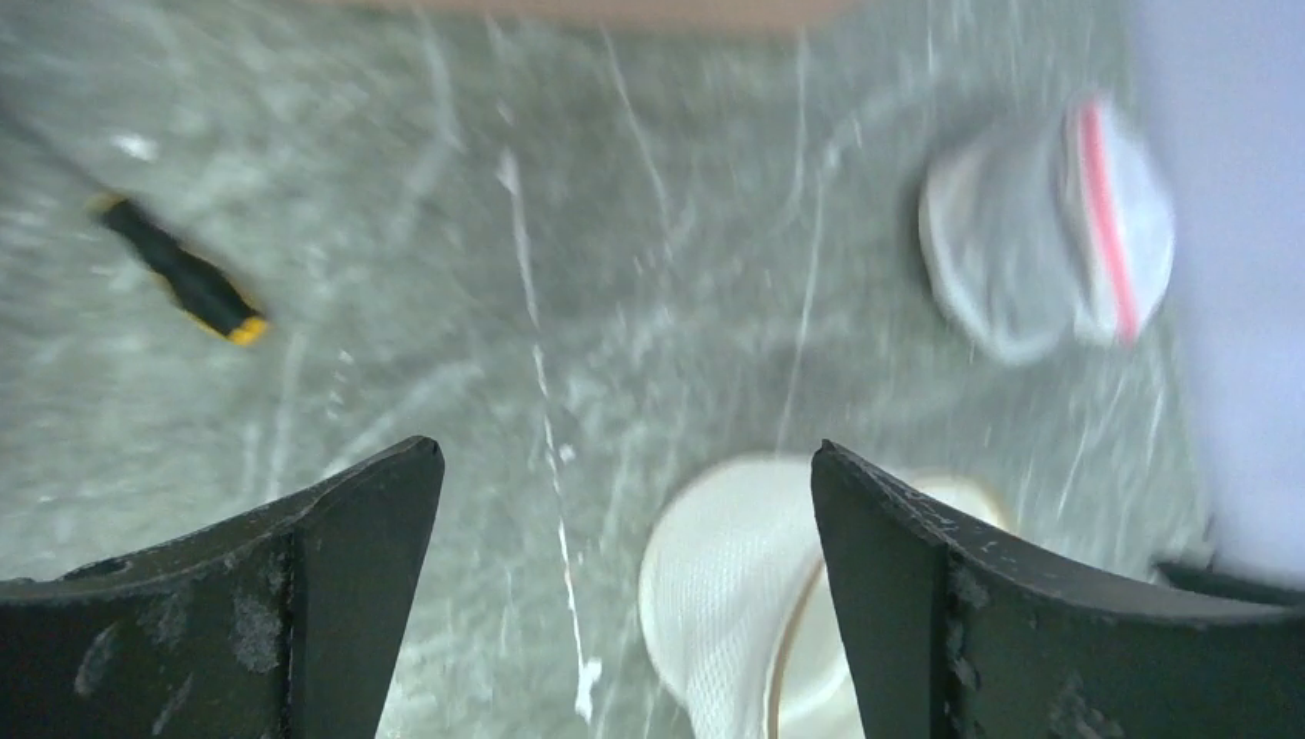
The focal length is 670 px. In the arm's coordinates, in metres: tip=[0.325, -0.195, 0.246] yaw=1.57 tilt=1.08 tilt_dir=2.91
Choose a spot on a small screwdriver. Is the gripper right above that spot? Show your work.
Small screwdriver: pixel (210, 299)
Spot straight below the gripper: (468, 459)
Error right in the picture ≈ -0.123 m
Error up in the picture ≈ 0.070 m
Picture right, in the arm's axes = (cos(yaw), sin(yaw)) = (cos(1.57), sin(1.57)) = (0.001, 1.000)
Picture up, in the arm's axes = (-sin(yaw), cos(yaw)) = (-1.000, 0.001)
Move = error right × picture right + error up × picture up = -0.123 × (0.001, 1.000) + 0.070 × (-1.000, 0.001) = (-0.070, -0.123) m
Target = tip + move = (0.325, -0.195) + (-0.070, -0.123) = (0.255, -0.318) m
Distance to move = √((-0.070)² + (-0.123)²) = 0.142 m
Lined up (within 0.02 m)? 0.142 ≥ 0.02, so no
